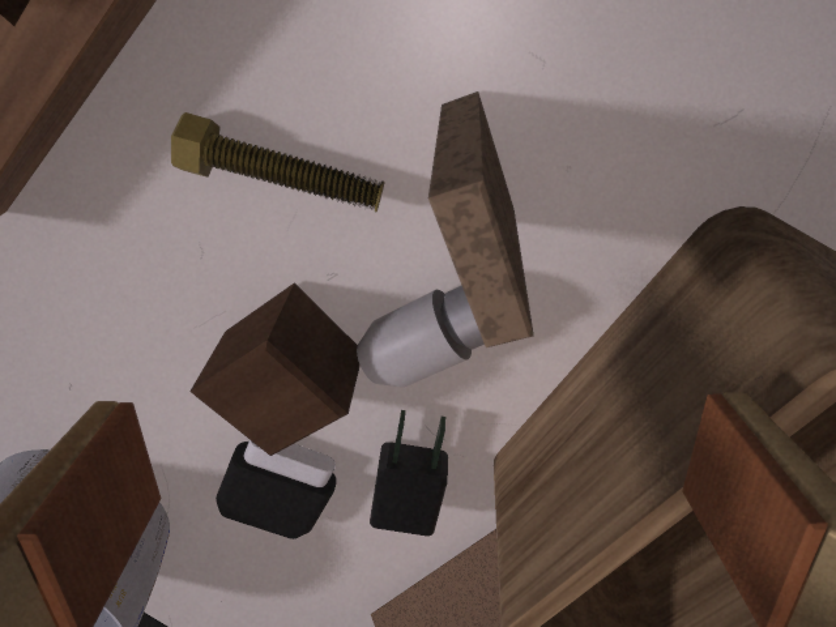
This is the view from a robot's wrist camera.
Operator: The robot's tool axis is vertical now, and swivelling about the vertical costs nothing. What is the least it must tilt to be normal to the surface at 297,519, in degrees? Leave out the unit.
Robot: 0
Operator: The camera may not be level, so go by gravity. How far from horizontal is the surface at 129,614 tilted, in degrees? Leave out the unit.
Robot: 89
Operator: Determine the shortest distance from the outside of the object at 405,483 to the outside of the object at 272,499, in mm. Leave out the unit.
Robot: 14
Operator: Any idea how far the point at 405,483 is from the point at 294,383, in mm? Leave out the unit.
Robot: 60
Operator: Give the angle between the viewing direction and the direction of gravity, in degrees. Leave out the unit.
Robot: 35
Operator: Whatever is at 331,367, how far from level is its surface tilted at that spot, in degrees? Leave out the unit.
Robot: 90
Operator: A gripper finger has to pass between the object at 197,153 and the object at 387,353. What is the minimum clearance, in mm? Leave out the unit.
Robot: 26
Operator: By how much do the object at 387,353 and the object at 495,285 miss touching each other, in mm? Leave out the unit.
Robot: 13
